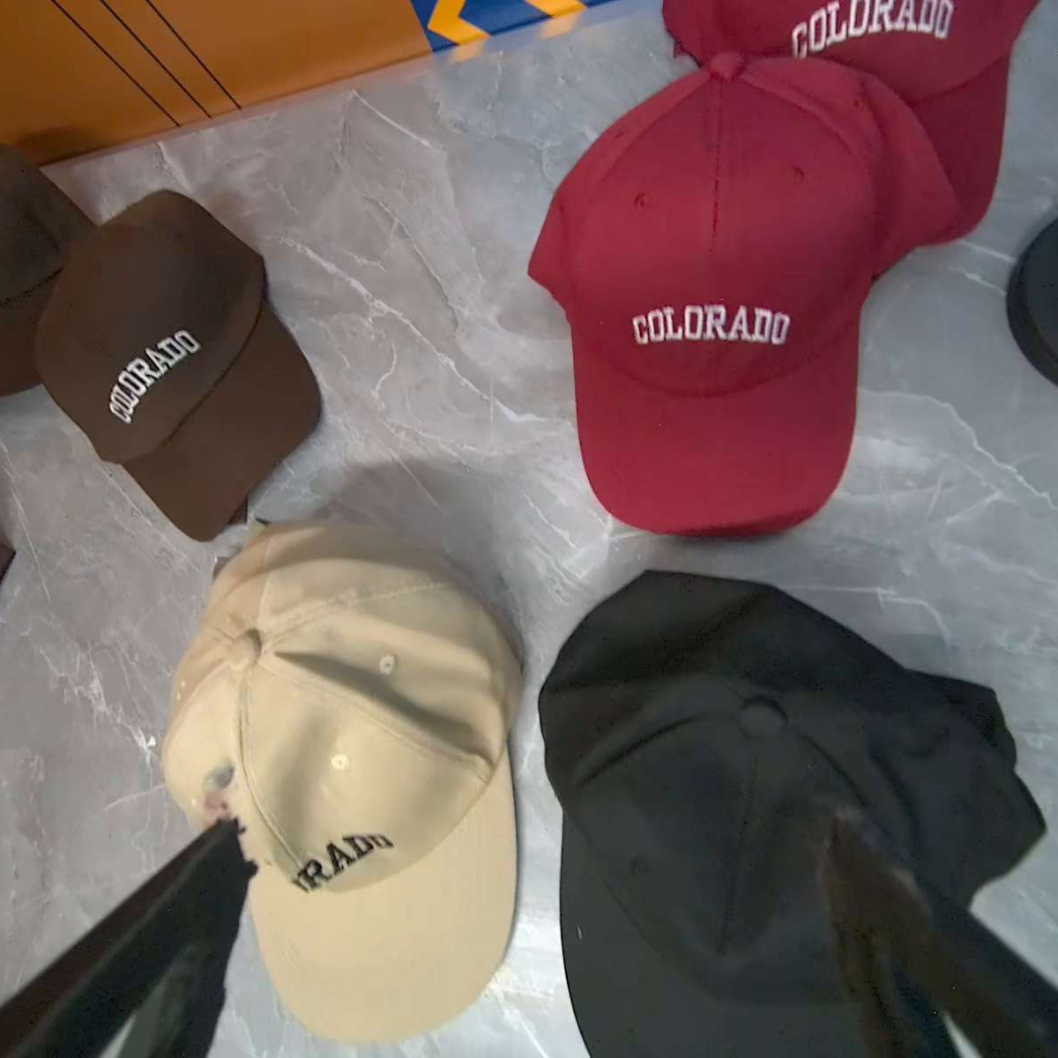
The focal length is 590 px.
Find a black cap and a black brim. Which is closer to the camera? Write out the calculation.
Black cap: pixel (726, 718), depth: about 23.4 cm
Black brim: pixel (644, 1011), depth: about 29.5 cm
Depths: 23.4 < 29.5
Closer: black cap
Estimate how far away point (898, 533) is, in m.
0.33
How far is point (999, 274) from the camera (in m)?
0.34
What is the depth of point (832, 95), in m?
0.28
